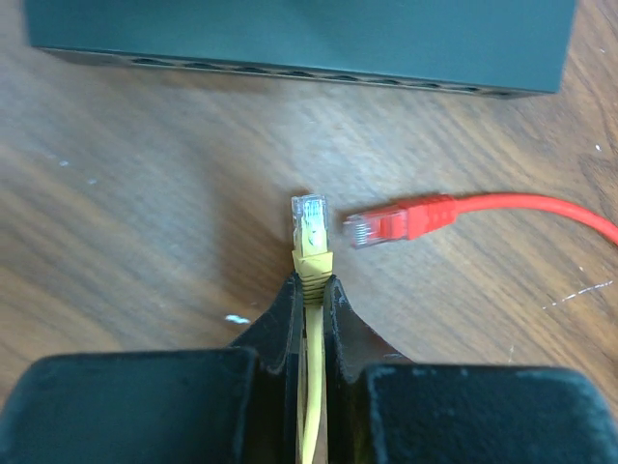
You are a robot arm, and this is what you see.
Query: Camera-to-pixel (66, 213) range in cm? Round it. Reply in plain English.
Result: Maybe 13 cm.
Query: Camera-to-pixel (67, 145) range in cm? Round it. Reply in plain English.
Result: Maybe 13 cm.
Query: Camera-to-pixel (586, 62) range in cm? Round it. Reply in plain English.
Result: Maybe 15 cm.
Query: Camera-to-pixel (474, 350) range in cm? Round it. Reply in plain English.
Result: Maybe 18 cm.
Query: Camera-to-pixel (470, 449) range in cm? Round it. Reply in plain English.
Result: Maybe 3 cm.
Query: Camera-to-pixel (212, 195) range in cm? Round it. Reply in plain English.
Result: Maybe 14 cm.
